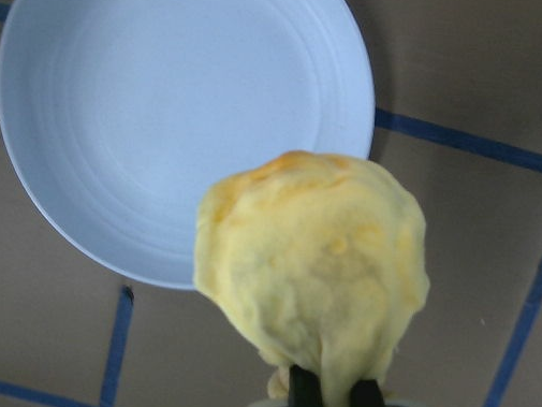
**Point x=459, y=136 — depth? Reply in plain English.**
Point x=459, y=136 has a depth from the camera of 283 millimeters.

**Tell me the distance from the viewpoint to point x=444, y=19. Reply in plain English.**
The picture puts point x=444, y=19 at a depth of 269 millimeters.

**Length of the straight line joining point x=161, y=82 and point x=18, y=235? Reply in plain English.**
Between point x=161, y=82 and point x=18, y=235, the distance is 135 millimeters.

